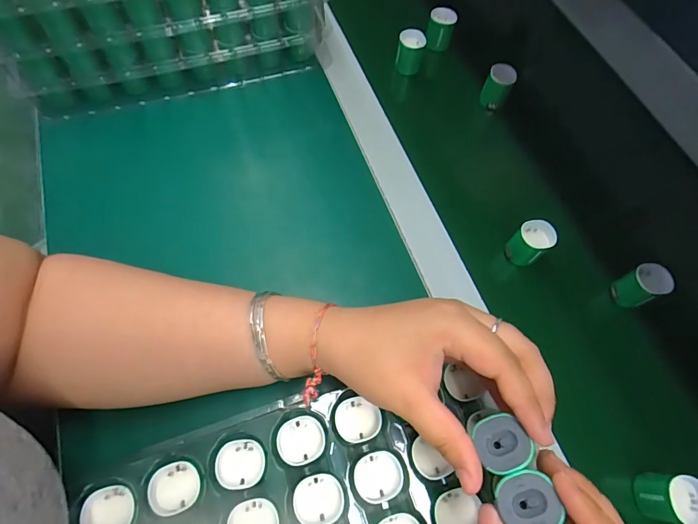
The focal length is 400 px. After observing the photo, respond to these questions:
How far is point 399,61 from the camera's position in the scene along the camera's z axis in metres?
0.46

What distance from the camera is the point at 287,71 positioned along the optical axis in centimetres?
43.5

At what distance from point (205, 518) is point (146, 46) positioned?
0.39 m

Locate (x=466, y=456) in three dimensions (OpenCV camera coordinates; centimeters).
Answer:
(6.0, 10.0, 20.7)

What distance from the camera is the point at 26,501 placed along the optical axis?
0.19 m

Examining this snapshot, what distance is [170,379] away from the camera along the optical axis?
26.8 centimetres

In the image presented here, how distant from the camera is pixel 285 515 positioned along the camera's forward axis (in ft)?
0.79

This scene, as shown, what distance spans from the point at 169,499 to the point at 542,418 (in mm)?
226

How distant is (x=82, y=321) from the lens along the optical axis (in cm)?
25.2

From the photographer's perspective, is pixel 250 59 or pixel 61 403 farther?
pixel 250 59

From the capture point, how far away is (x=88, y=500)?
24.0cm

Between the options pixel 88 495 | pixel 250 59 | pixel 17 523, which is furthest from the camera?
pixel 250 59

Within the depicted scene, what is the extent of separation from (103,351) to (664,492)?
38.3 centimetres

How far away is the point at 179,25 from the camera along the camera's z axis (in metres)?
0.35

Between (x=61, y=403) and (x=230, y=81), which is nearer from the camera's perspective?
(x=61, y=403)

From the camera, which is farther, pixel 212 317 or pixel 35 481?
pixel 212 317

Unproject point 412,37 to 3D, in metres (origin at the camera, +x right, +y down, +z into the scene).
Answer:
(0.071, -0.247, 0.444)

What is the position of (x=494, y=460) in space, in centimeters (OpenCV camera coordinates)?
(7.5, 10.2, 20.7)

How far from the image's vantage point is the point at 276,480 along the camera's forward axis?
0.814 feet

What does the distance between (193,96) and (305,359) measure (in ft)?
1.05

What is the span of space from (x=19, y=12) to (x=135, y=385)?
30.8 cm

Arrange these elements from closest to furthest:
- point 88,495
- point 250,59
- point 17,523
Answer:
point 17,523
point 88,495
point 250,59

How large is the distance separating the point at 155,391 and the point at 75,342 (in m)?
0.06
